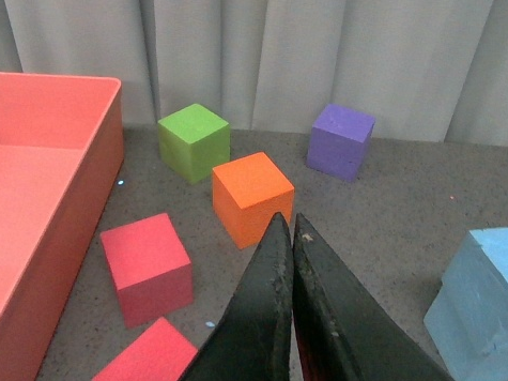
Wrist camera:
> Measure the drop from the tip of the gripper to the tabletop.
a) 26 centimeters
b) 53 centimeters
a) 26 centimeters
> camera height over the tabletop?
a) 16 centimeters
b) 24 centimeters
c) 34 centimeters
c) 34 centimeters
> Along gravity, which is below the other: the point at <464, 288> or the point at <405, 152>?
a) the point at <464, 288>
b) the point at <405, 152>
b) the point at <405, 152>
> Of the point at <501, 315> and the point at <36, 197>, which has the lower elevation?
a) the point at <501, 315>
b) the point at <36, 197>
b) the point at <36, 197>
